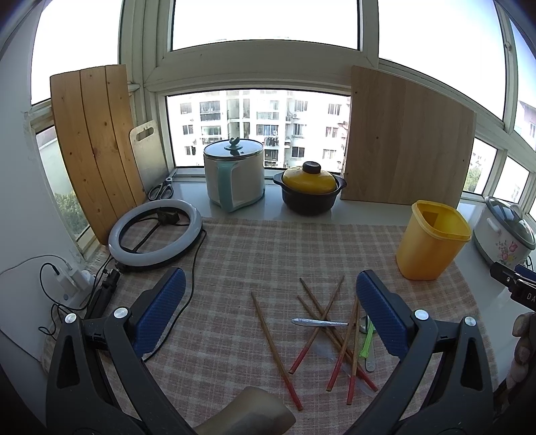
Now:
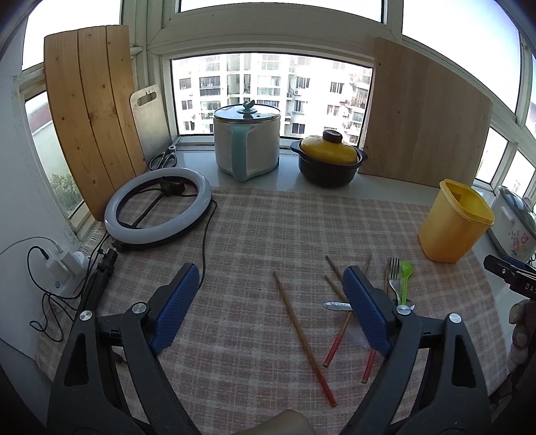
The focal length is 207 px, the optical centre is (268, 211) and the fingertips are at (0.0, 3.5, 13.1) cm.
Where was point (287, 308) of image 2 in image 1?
[261, 323]
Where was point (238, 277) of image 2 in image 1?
[221, 296]
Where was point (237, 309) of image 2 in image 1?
[219, 323]
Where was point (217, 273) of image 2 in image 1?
[204, 293]
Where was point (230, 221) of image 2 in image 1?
[217, 248]
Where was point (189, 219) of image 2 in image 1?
[181, 245]
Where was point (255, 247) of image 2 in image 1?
[237, 271]
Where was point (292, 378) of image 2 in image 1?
[263, 383]
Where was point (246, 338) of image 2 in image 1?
[225, 347]
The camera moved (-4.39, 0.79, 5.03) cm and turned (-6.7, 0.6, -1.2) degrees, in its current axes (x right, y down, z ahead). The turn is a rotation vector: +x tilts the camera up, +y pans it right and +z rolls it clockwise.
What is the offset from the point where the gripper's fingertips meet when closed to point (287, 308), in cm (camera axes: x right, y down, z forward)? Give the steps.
Same point in image 1: (261, 323)
Lens distortion: too large to triangulate
Estimated depth ≈ 26.3 cm
Right of the camera ≈ 2.6 cm
Down from the camera ≈ 13.6 cm
Offset = (right, down, depth) - fingertips = (2.6, 13.6, 26.3) - (0.0, 3.5, 13.1) = (2.6, 10.1, 13.2) cm
Would closing now pinch that exact spot? no
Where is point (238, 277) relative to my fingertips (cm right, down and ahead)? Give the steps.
Same point in image 1: (221, 296)
Lens distortion: too large to triangulate
Estimated depth ≈ 30.0 cm
Right of the camera ≈ -4.5 cm
Down from the camera ≈ 10.1 cm
Offset = (right, down, depth) - fingertips = (-4.5, 10.1, 30.0) - (0.0, 3.5, 13.1) = (-4.5, 6.6, 16.9) cm
Would closing now pinch that exact spot? no
